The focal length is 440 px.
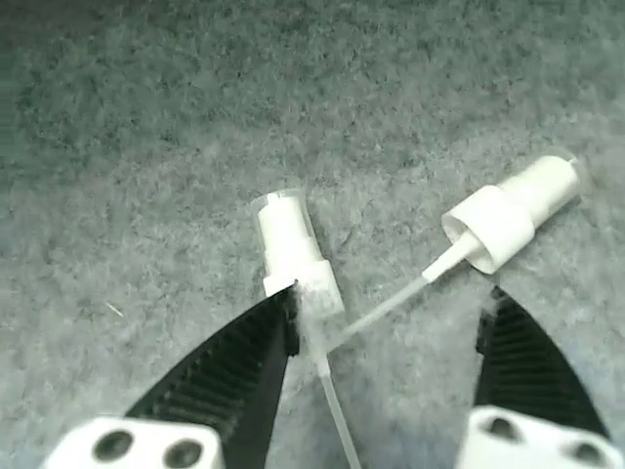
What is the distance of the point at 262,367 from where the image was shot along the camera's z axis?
4.00 inches

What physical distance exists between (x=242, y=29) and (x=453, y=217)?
0.10 m

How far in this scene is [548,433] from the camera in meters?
0.07

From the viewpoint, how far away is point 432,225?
0.16 meters

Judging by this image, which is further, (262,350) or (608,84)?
(608,84)

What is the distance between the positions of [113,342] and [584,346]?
16.3cm

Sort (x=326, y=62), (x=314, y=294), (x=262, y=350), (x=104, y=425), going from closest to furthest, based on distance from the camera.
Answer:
(x=104, y=425) < (x=262, y=350) < (x=314, y=294) < (x=326, y=62)

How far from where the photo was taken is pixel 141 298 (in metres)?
0.16

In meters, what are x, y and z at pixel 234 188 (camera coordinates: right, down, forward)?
(-0.028, -0.017, 0.159)

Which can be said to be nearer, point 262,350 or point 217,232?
point 262,350

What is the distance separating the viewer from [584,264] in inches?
6.06

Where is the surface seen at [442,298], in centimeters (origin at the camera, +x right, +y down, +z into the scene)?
(4.6, 2.2, 15.5)

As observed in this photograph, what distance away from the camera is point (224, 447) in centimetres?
7.7

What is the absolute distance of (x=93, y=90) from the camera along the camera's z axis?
0.16 m

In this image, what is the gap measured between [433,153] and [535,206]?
0.127ft

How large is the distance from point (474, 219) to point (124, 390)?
0.428ft

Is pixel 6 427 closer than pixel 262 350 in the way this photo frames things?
No

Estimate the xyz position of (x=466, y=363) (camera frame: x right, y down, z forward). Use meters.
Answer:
(0.053, 0.045, 0.152)

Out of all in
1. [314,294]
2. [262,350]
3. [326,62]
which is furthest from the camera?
[326,62]

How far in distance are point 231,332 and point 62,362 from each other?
3.30 inches

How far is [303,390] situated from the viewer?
15.3 centimetres

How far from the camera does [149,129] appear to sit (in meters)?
0.16

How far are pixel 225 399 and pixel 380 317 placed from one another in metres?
0.08
